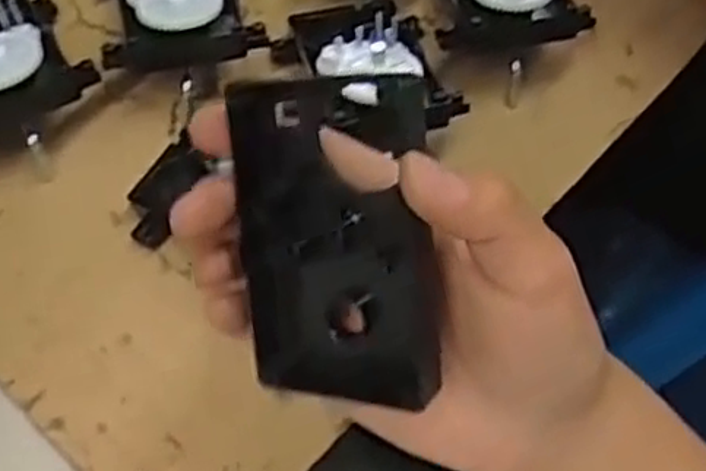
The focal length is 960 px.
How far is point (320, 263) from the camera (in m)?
0.293
